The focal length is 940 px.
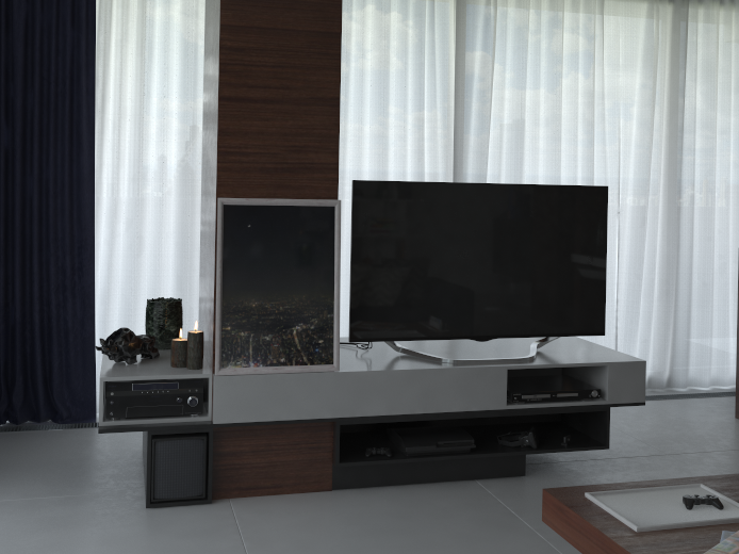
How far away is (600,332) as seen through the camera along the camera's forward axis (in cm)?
441

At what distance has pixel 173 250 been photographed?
17.3ft

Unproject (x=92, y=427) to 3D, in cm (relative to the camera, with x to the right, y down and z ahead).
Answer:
(-141, 76, 496)

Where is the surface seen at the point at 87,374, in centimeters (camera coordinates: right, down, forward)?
(-149, 51, 511)

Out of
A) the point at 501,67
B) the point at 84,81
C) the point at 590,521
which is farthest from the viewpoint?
the point at 501,67

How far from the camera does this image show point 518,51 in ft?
18.3

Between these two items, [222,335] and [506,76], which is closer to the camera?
[222,335]

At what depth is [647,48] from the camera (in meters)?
5.78

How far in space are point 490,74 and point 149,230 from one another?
2160 mm

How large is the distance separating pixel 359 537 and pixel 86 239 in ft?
7.84

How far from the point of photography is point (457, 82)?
217 inches

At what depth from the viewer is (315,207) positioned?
386 cm

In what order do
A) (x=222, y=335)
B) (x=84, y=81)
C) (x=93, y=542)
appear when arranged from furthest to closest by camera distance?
(x=84, y=81) > (x=222, y=335) > (x=93, y=542)

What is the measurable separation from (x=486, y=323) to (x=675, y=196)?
7.48 feet

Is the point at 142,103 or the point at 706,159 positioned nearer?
the point at 142,103

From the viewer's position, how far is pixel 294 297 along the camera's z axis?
3.86m

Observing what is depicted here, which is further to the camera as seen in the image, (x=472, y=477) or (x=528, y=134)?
(x=528, y=134)

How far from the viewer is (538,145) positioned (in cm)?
567

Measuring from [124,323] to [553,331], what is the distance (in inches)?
91.9

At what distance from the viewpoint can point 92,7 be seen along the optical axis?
16.1 feet

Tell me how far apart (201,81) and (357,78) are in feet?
2.90

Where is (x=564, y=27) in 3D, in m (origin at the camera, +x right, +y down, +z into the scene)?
(1.21, -1.55, 5.68)

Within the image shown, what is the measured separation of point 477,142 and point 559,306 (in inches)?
61.5
